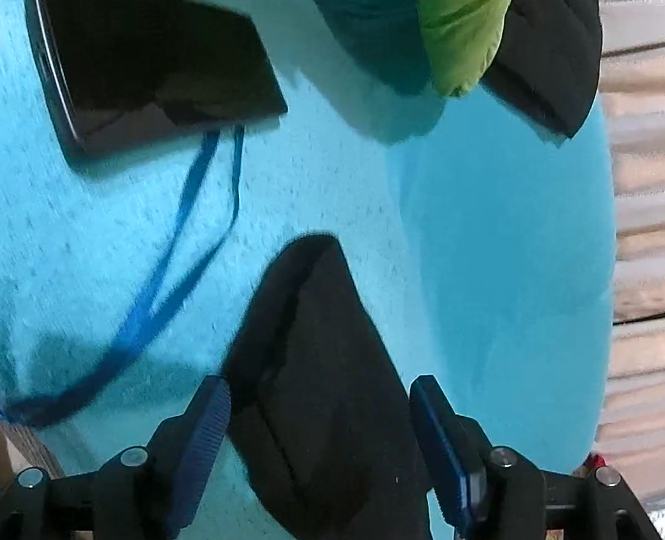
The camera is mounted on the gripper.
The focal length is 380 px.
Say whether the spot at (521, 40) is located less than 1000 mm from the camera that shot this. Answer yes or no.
yes
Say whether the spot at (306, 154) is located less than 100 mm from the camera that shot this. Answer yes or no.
no
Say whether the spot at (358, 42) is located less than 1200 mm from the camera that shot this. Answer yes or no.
yes
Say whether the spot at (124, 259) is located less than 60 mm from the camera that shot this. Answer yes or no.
no
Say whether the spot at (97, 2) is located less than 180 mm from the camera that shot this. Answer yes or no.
yes
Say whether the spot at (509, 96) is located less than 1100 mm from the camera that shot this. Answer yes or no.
yes
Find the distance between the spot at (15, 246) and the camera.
around 77 mm
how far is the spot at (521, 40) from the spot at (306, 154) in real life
around 465 mm
